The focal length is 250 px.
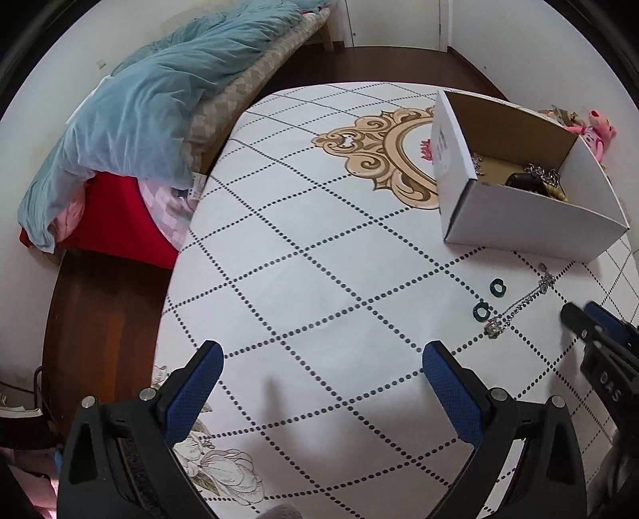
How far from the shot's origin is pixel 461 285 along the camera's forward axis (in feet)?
0.504

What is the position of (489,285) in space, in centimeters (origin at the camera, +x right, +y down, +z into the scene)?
(12.3, 1.0, 14.9)

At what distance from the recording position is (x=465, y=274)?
156 mm

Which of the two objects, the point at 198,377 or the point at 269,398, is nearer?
the point at 198,377

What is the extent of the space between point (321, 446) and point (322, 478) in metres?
0.026

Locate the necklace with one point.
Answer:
[519,308]

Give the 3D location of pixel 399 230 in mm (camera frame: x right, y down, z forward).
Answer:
(59, -31, 179)

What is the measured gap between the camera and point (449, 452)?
11.0 cm

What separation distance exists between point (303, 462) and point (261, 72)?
739mm

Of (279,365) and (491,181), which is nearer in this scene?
(279,365)

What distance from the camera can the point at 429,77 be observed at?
105.8cm

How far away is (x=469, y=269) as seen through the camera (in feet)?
0.514

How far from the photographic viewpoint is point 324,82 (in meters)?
1.135

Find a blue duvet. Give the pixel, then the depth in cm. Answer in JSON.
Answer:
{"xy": [160, 100], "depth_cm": 22.5}

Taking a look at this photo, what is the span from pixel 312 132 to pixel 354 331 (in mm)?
220

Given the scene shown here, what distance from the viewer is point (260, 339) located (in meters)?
0.163

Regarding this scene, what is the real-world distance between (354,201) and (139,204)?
14.50 inches

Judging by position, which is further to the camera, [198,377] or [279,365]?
[279,365]

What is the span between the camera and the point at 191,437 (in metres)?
0.137
